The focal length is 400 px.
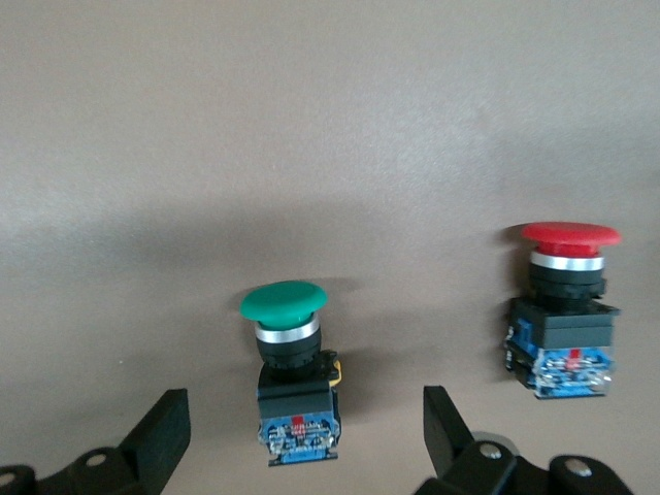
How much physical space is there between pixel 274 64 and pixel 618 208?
180 mm

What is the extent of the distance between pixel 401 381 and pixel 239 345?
3.33 inches

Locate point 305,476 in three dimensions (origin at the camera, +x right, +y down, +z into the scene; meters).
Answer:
(-0.014, 0.122, 0.211)

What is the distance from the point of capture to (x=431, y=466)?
21.3 centimetres

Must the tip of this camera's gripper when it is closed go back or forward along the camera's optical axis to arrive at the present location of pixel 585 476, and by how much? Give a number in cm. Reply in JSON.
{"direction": "back", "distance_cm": 7.2}

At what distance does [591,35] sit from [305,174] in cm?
14.7

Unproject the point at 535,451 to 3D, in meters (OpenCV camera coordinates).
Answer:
(0.110, 0.109, 0.214)

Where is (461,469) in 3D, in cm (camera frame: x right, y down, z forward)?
(3.1, 5.4, 9.6)

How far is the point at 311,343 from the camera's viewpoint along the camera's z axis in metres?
0.175

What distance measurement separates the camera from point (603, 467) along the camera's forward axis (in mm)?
95

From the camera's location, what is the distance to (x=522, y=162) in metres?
0.191

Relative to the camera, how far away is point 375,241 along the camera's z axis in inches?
7.64

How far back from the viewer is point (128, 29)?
176 mm

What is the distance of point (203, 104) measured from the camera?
0.597 feet

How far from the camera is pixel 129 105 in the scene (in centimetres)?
18.1

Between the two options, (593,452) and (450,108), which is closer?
(450,108)

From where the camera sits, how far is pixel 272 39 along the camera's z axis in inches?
7.04

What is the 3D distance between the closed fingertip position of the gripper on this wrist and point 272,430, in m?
0.029

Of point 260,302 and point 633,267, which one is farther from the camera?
point 633,267

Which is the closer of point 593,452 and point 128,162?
point 128,162

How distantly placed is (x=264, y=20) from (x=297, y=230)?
3.77 inches

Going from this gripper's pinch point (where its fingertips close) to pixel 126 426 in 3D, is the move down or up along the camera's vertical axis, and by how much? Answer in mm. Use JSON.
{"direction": "down", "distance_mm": 32}

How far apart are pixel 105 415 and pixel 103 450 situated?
0.374ft

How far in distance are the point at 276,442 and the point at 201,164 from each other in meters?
0.132

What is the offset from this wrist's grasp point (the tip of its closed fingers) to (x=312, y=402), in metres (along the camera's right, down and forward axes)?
(0.002, 0.008, 0.011)
